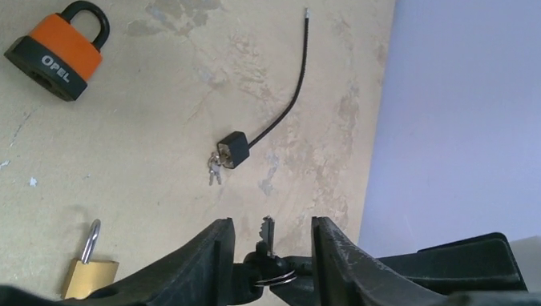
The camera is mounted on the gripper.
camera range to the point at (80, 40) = 10.0 in
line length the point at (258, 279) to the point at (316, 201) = 17.3 in
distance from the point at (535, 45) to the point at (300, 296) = 28.9 in
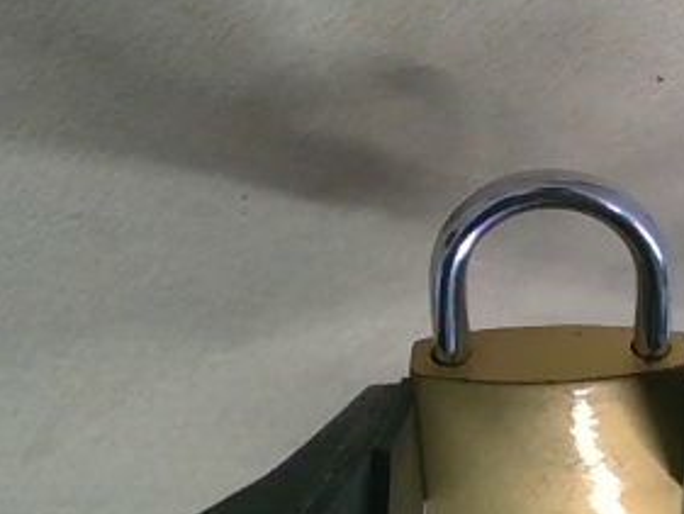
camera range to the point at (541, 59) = 5.9 in
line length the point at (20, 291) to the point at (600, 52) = 3.5 in
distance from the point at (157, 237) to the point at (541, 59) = 2.4 in
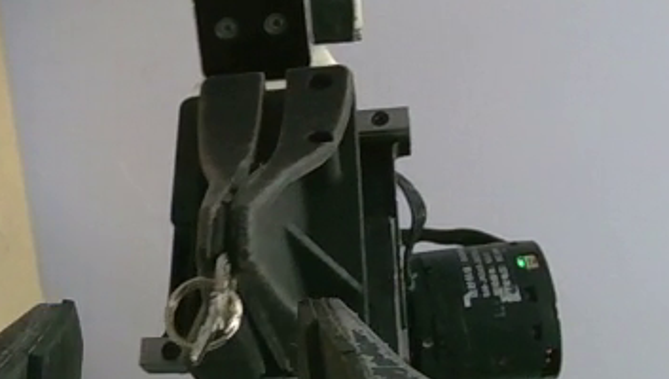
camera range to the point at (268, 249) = 7.0 in
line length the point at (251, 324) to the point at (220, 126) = 3.2 in
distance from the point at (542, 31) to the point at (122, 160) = 15.5 in
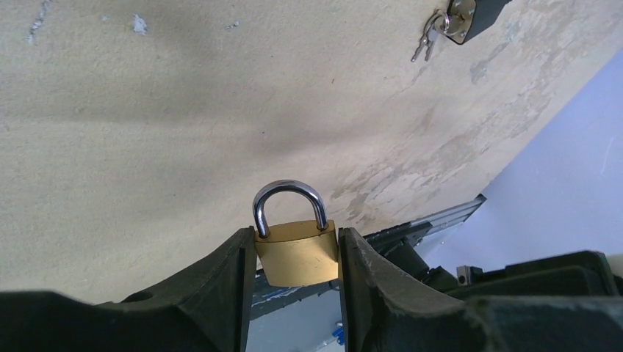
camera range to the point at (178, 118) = 6.1 in
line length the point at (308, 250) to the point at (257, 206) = 1.2 in
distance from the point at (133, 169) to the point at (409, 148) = 9.7 in
